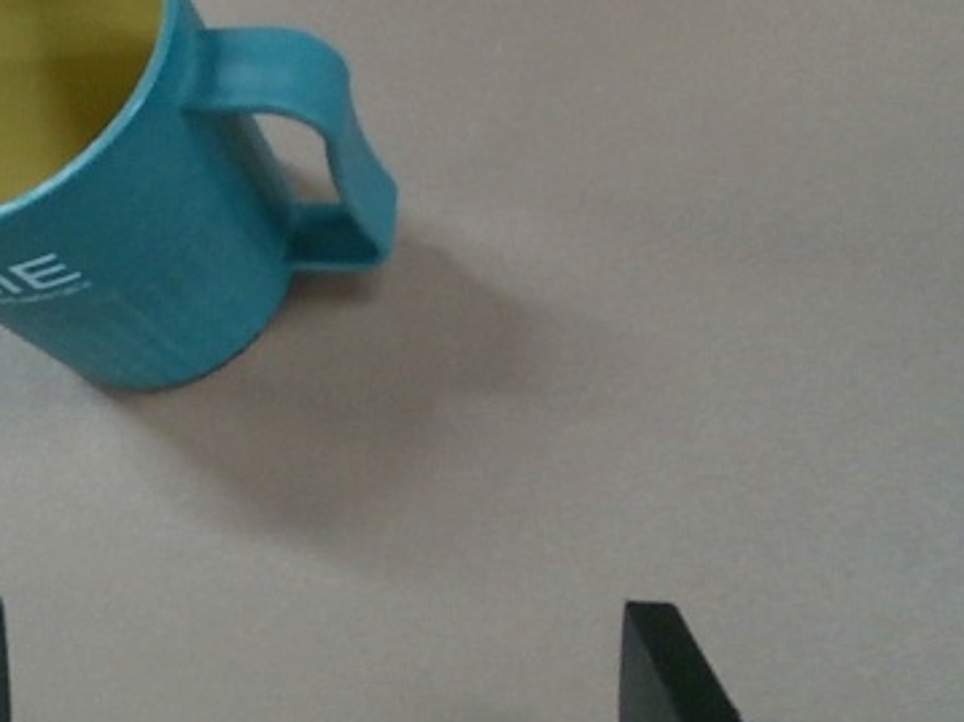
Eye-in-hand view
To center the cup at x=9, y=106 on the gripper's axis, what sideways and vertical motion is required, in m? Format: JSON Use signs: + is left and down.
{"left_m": 0.082, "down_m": -0.093}
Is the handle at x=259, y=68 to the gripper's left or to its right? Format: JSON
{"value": "left"}
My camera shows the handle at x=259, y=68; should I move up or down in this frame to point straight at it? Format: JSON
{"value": "up"}
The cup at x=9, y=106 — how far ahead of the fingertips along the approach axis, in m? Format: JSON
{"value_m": 0.103}
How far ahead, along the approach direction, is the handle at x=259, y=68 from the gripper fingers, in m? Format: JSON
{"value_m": 0.034}
